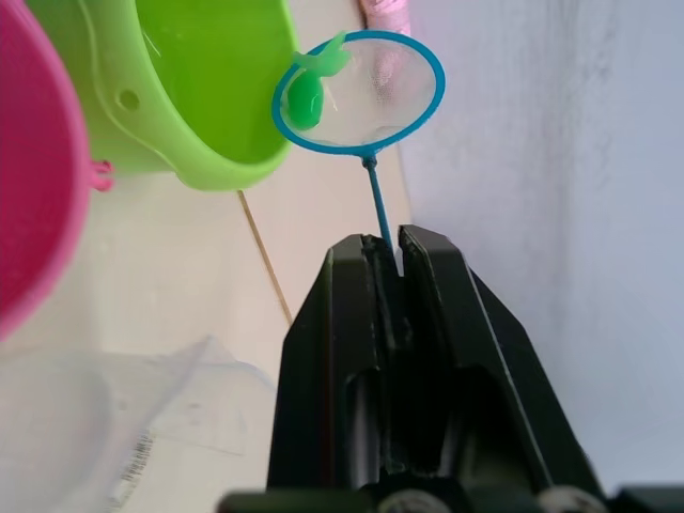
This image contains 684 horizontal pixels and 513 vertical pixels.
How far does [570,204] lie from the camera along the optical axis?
0.632 meters

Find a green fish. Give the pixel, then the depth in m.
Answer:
[306, 96], 0.193 m

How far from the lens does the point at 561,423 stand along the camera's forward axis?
6.2 cm

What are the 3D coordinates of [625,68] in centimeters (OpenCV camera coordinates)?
(34.5, -22.5, 50.7)

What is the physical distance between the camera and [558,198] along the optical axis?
0.633 m

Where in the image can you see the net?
(357, 94)

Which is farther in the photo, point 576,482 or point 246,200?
point 246,200

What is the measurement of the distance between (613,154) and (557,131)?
80 millimetres

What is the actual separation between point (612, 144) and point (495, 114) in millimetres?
159

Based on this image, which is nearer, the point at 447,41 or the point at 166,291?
the point at 166,291

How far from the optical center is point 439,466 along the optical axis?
2.54 inches

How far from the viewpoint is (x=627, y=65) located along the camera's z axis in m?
0.505

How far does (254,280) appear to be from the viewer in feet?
1.098

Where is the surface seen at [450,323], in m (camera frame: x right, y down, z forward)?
(0.016, 0.010, 0.061)

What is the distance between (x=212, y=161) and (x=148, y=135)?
27 millimetres

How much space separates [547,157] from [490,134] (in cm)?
8.9

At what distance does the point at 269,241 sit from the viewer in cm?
35.5

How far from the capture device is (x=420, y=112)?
0.580ft

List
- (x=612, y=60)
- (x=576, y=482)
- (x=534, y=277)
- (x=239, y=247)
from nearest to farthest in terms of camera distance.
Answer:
1. (x=576, y=482)
2. (x=239, y=247)
3. (x=612, y=60)
4. (x=534, y=277)
